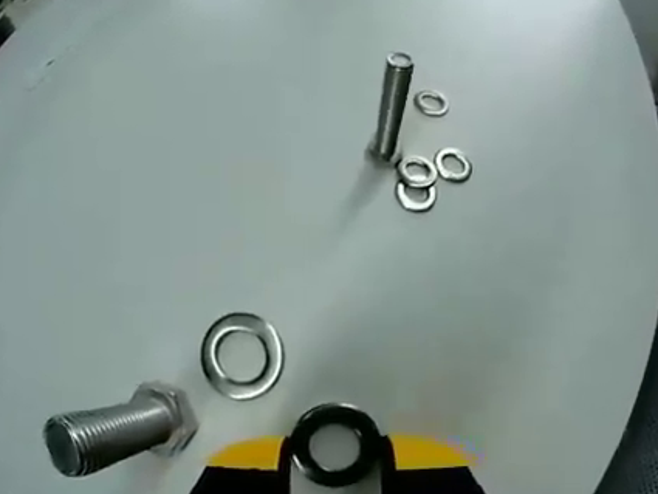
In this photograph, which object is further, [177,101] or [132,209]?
[177,101]

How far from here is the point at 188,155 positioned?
16.2 centimetres

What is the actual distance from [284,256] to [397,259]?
0.05 metres

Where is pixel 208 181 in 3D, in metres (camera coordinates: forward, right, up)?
(0.156, -0.060, 0.034)

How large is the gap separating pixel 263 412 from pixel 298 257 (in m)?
0.07

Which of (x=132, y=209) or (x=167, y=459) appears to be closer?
(x=167, y=459)

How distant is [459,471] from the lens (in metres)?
0.07

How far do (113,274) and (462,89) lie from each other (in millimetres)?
222

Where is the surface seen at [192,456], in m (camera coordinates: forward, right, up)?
(0.115, -0.062, -0.091)

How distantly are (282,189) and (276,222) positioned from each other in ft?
0.06

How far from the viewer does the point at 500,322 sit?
12.9 centimetres

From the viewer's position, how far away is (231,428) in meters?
0.12

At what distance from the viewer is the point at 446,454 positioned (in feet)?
0.26

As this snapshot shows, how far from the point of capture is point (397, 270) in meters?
0.14

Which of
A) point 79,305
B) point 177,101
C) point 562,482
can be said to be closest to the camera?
point 562,482

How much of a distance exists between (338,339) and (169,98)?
0.18m

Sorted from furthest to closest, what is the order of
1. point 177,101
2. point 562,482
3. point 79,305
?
1. point 177,101
2. point 79,305
3. point 562,482

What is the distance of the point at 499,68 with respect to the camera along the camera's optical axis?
180 millimetres

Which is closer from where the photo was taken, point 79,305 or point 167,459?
point 167,459

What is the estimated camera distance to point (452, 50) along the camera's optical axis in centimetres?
18.5

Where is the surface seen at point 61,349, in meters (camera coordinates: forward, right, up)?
(0.132, -0.152, -0.050)

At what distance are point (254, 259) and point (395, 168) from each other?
0.259ft

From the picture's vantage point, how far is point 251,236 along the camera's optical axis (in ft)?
0.48
